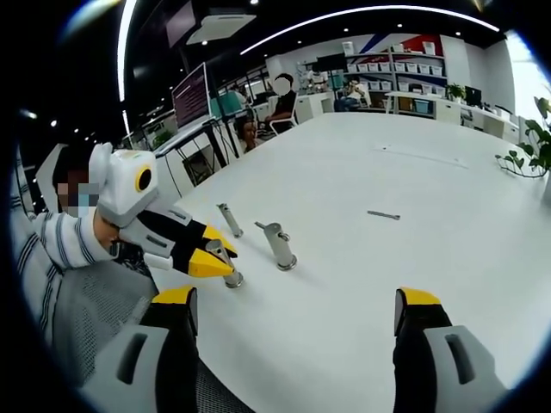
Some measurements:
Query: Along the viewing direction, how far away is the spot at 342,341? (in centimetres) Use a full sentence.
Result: Along the camera's viewing axis, the spot at 342,341 is 13.6 centimetres out.
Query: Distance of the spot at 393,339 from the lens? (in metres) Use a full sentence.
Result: From the lens, the spot at 393,339 is about 0.120 metres away.
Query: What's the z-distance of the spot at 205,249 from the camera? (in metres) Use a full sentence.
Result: The spot at 205,249 sits 0.194 metres from the camera.
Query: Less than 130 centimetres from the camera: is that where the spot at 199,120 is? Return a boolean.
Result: true
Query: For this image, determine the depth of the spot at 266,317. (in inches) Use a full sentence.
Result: Along the camera's viewing axis, the spot at 266,317 is 6.9 inches out.
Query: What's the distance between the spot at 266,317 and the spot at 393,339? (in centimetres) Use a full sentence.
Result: The distance separating the spot at 266,317 and the spot at 393,339 is roughly 13.7 centimetres.
